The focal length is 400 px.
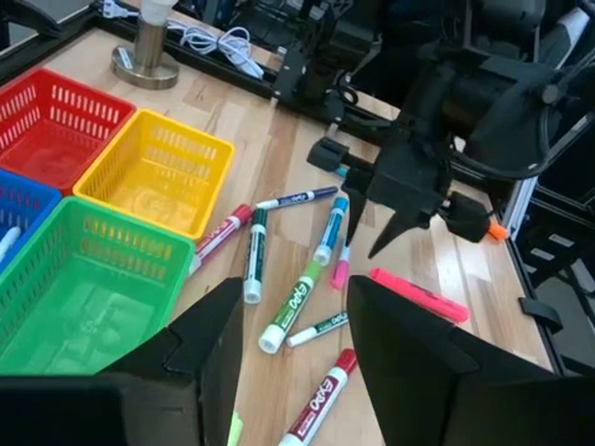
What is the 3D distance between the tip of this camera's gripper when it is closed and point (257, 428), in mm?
242

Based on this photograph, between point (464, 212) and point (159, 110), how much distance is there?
0.396 meters

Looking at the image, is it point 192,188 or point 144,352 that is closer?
point 144,352

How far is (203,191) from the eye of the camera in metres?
0.448

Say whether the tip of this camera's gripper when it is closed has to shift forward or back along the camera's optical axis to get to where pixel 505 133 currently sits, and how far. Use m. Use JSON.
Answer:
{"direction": "forward", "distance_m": 0.198}

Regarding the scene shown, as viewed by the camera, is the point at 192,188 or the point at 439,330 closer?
the point at 439,330

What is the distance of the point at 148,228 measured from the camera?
322 mm

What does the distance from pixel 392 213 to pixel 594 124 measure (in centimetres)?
289.8

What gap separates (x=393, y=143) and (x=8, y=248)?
339 mm

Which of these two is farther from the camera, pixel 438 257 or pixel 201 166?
pixel 438 257

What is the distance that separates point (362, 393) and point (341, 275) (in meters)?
0.126

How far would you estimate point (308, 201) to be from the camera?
0.522m

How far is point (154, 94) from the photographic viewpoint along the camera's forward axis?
548 mm

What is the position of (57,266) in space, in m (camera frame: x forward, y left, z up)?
(0.314, 0.199, -0.036)

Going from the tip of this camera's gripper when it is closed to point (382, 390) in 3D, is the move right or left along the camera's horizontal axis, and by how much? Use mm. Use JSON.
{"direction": "right", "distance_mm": 17}

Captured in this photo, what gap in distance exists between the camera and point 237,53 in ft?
2.164

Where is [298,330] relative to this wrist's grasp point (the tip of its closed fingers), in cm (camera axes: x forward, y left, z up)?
(27.2, 0.1, -8.2)

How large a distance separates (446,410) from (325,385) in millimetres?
296

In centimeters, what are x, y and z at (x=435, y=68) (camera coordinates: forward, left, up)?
(34.2, -11.3, 12.8)

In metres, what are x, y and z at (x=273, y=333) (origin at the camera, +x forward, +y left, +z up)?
(0.351, 0.022, -0.097)

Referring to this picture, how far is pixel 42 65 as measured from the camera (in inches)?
19.51

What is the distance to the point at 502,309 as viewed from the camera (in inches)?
20.94

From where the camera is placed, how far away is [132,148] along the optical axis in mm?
419

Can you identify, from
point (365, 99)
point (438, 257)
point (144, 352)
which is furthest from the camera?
point (365, 99)

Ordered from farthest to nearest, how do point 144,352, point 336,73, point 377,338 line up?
point 336,73 > point 377,338 > point 144,352

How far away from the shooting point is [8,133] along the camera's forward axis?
0.376 metres

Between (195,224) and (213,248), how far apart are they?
0.030 meters
